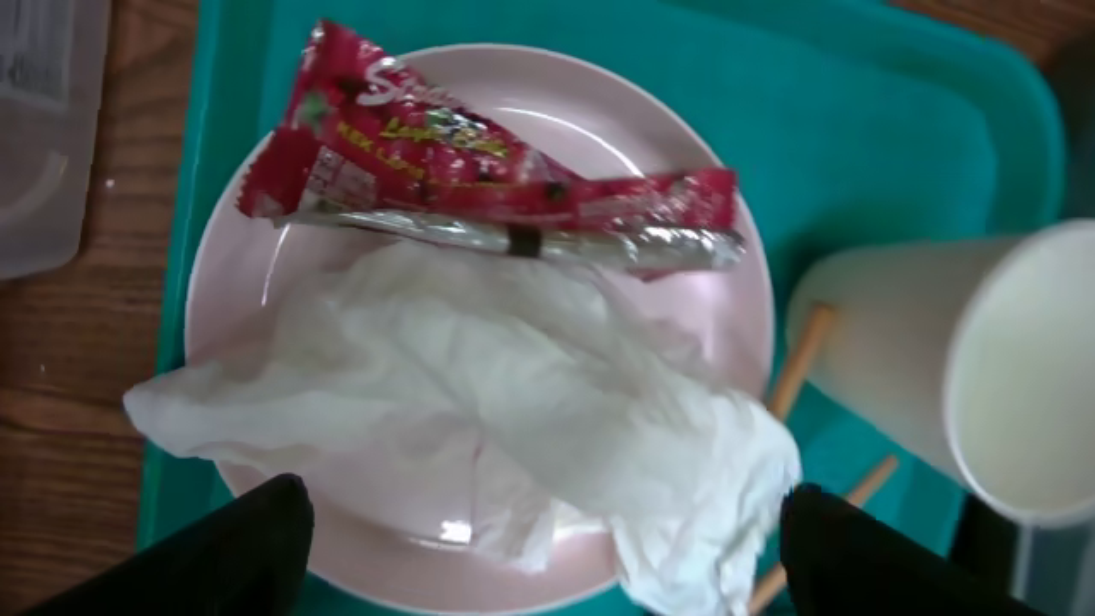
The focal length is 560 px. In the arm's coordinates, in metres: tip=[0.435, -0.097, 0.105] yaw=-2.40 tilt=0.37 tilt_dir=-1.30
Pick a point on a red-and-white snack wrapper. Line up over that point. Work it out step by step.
Red-and-white snack wrapper: pixel (479, 171)
Where the gripper would land: (509, 410)
Offset right in the image ≈ -0.006 m
Offset up in the image ≈ 0.064 m
Image right, in the arm's axes = (cos(yaw), sin(yaw)) = (cos(-2.40), sin(-2.40)) = (-0.737, -0.675)
Image up, in the arm's axes = (-sin(yaw), cos(yaw)) = (0.675, -0.737)
Move = offset right · image right + offset up · image up = -0.006 · (-0.737, -0.675) + 0.064 · (0.675, -0.737) = (0.048, -0.043) m
New position = tip + move = (0.435, -0.097) + (0.048, -0.043) = (0.483, -0.140) m
Length of the move = √(0.048² + (-0.043)²) = 0.064 m
Lined up before the move (within 0.02 m)? 0.064 ≥ 0.02, so no
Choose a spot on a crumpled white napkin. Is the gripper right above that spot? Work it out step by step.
Crumpled white napkin: pixel (512, 402)
Where the gripper would land: (509, 410)
Offset right in the image ≈ 0.001 m
Offset up in the image ≈ 0.002 m
Image right, in the arm's axes = (cos(yaw), sin(yaw)) = (cos(-2.40), sin(-2.40)) = (-0.737, -0.675)
Image up, in the arm's axes = (-sin(yaw), cos(yaw)) = (0.675, -0.737)
Move = offset right · image right + offset up · image up = 0.001 · (-0.737, -0.675) + 0.002 · (0.675, -0.737) = (0.001, -0.002) m
New position = tip + move = (0.435, -0.097) + (0.001, -0.002) = (0.436, -0.099) m
Length of the move = √(0.001² + (-0.002)²) = 0.002 m
Lined up (within 0.02 m)? 0.002 < 0.02, so yes
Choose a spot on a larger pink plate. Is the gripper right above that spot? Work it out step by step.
Larger pink plate: pixel (698, 312)
Where the gripper would land: (509, 410)
Offset right in the image ≈ 0.076 m
Offset up in the image ≈ 0.020 m
Image right, in the arm's axes = (cos(yaw), sin(yaw)) = (cos(-2.40), sin(-2.40)) = (-0.737, -0.675)
Image up, in the arm's axes = (-sin(yaw), cos(yaw)) = (0.675, -0.737)
Move = offset right · image right + offset up · image up = 0.076 · (-0.737, -0.675) + 0.020 · (0.675, -0.737) = (-0.043, -0.066) m
New position = tip + move = (0.435, -0.097) + (-0.043, -0.066) = (0.392, -0.163) m
Length of the move = √((-0.043)² + (-0.066)²) = 0.079 m
Lined up (within 0.02 m)? 0.079 ≥ 0.02, so no
